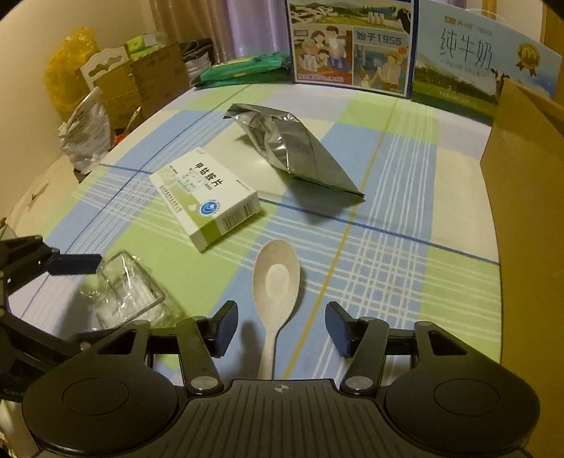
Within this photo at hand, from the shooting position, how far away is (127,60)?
0.982 meters

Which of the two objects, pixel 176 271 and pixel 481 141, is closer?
pixel 176 271

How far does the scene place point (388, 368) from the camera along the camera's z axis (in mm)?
141

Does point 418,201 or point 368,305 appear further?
point 418,201

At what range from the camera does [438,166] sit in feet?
0.875

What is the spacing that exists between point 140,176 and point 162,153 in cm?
5.1

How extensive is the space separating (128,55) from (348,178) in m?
1.484

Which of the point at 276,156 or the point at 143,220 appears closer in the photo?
the point at 276,156

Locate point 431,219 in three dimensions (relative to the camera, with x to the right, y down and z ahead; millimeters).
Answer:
(143, -23, 221)

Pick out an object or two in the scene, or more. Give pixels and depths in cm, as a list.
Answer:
- pale spoon (277, 282): 18.3 cm

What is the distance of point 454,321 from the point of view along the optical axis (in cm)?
16.1

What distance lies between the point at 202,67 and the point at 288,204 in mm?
1377

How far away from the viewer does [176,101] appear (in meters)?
0.466

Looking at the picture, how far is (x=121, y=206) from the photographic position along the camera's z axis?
0.282 meters

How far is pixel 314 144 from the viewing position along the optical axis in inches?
9.12

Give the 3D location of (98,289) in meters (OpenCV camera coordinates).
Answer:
(-0.172, 0.043, 0.204)

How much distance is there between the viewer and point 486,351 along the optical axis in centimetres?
14.0

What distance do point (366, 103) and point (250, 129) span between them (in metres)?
0.220
